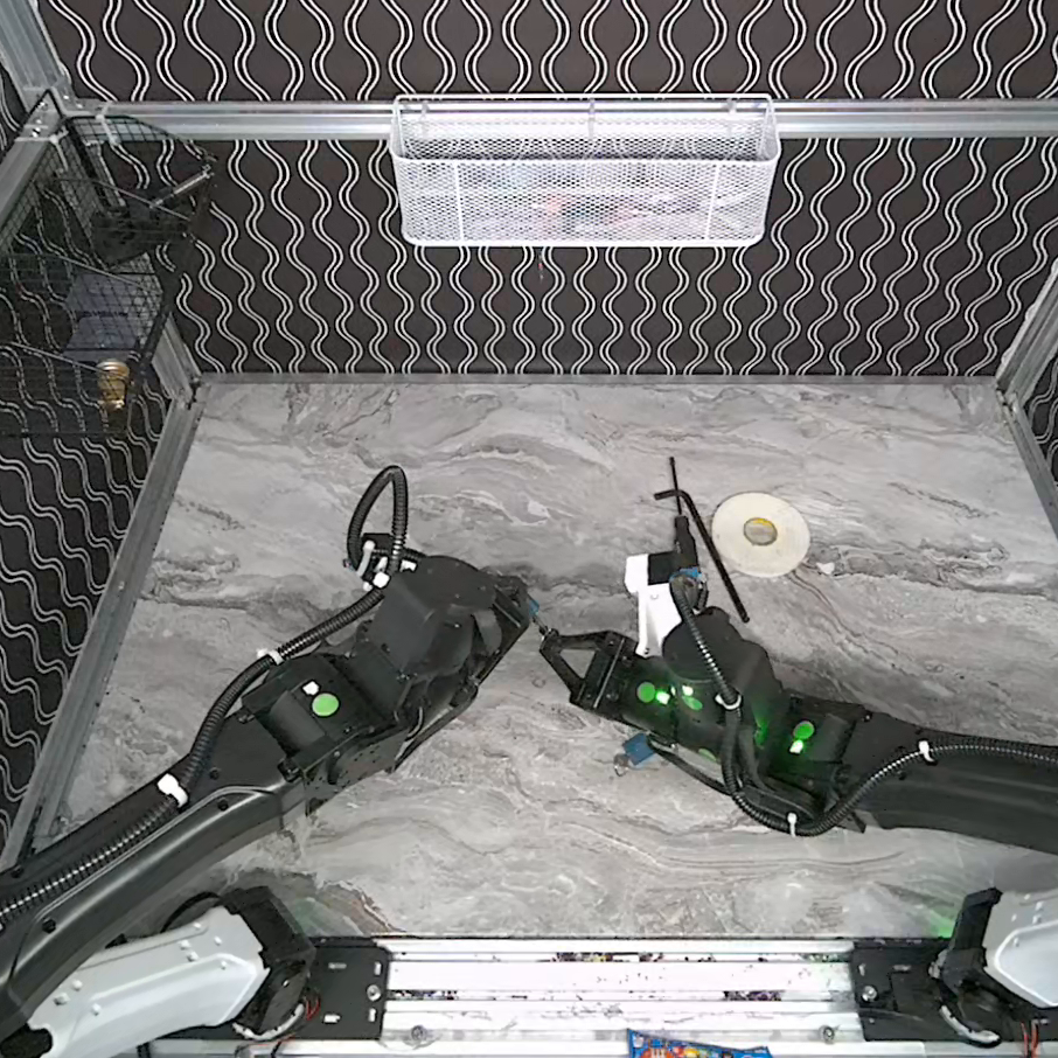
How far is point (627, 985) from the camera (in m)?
0.764
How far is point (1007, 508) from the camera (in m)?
1.090
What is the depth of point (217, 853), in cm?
48.7
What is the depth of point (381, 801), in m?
0.865
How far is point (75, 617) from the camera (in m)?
1.001
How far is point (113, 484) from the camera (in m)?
1.087
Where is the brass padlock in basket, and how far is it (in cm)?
(112, 370), 82.4 cm
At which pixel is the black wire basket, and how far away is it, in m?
(49, 325), 0.950 m
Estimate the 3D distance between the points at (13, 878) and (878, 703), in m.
0.793
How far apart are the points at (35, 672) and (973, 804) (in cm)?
90.1
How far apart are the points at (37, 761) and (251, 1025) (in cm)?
42.7
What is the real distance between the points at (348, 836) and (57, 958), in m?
0.434
